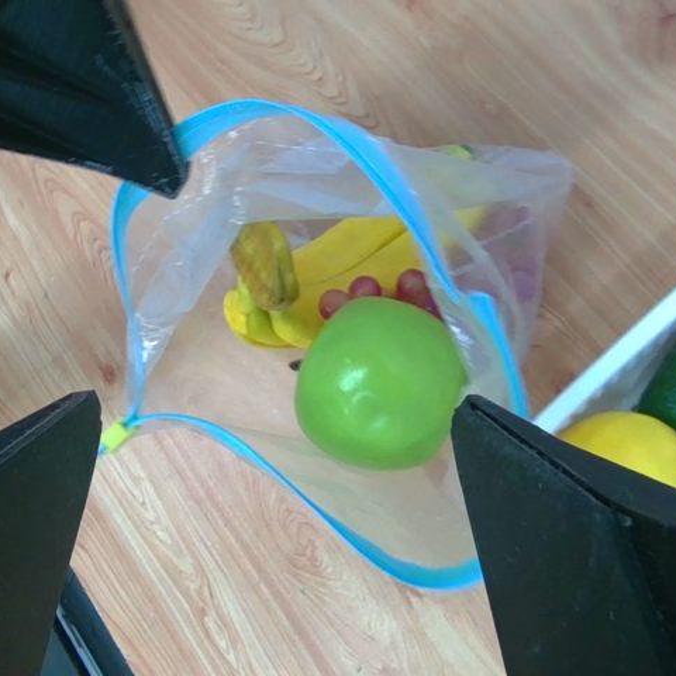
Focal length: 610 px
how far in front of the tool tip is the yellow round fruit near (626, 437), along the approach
0.068 metres or so.
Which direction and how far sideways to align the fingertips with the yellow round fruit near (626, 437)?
It's 0.173 metres right.
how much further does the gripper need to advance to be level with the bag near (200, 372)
The bag near (200, 372) is 0.178 metres ahead.
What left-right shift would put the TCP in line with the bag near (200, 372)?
0.053 metres left.
